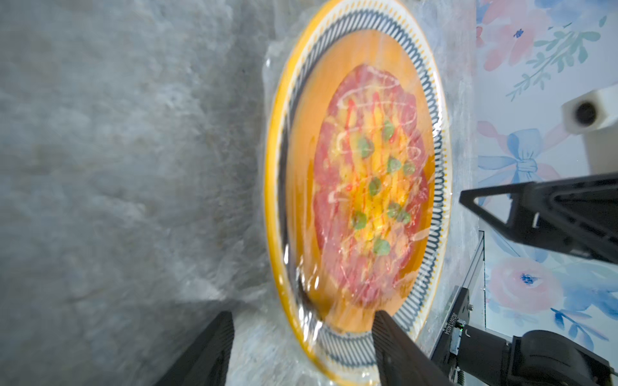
According to the wrist camera, the plate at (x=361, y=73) sits relative to the claw's center line at 0.09 metres up.
In this image, the plate sits on the gripper's right.
The approach-axis offset between the TCP and the plate is 0.08 metres.
